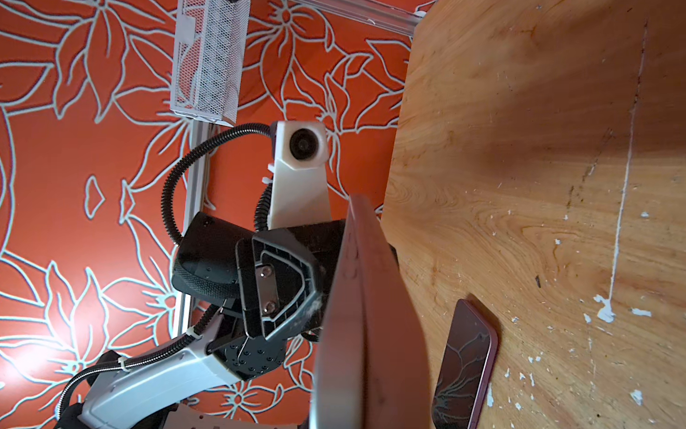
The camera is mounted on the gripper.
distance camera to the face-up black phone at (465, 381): 0.309 m.
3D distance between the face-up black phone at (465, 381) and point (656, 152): 0.245 m.
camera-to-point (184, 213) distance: 0.728 m.
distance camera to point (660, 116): 0.170 m.
